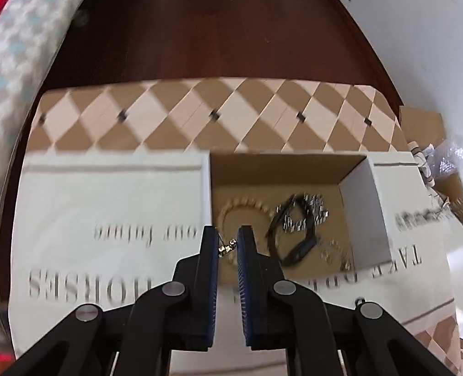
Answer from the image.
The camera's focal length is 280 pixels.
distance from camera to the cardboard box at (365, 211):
287 millimeters
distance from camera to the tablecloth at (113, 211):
288 millimeters
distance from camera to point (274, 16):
1213 millimeters
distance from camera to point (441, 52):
715 millimeters
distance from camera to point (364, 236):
287 millimeters
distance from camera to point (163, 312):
72 millimeters
